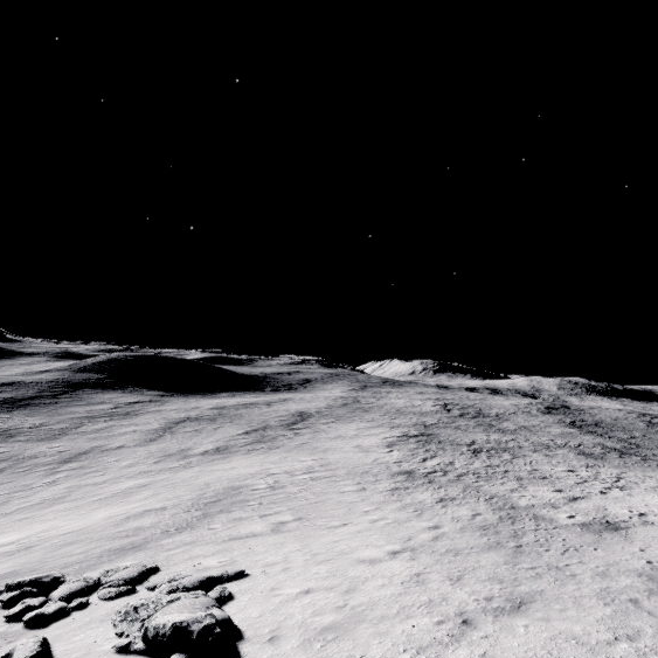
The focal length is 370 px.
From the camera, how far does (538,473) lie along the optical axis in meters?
28.5

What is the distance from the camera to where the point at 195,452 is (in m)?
39.1

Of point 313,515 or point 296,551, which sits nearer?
point 296,551

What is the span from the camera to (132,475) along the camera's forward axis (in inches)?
1266

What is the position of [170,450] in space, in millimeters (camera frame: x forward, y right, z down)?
(40662, -17735, 13837)

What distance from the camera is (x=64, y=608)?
999 centimetres

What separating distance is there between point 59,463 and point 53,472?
353 cm

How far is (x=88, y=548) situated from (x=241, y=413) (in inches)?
1863

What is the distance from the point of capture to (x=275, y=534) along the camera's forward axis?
15.4 metres

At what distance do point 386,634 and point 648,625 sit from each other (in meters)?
5.42

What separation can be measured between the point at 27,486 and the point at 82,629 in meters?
31.1

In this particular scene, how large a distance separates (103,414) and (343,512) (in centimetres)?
5921

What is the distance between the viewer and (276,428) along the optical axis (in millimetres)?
51132

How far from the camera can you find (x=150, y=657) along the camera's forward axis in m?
7.36

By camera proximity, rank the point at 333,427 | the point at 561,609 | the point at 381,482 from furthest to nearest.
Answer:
1. the point at 333,427
2. the point at 381,482
3. the point at 561,609

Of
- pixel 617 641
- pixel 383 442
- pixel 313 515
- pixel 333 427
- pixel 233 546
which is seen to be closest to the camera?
pixel 617 641

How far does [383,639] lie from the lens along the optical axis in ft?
23.9

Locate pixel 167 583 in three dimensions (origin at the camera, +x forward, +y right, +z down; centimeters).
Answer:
(1079, -487, 775)

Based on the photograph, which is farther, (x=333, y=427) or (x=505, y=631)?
(x=333, y=427)

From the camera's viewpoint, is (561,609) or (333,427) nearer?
(561,609)

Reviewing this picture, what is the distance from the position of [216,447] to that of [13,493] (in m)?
17.7

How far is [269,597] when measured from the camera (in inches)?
379

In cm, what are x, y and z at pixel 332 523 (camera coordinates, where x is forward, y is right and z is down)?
(1653, 14, 892)
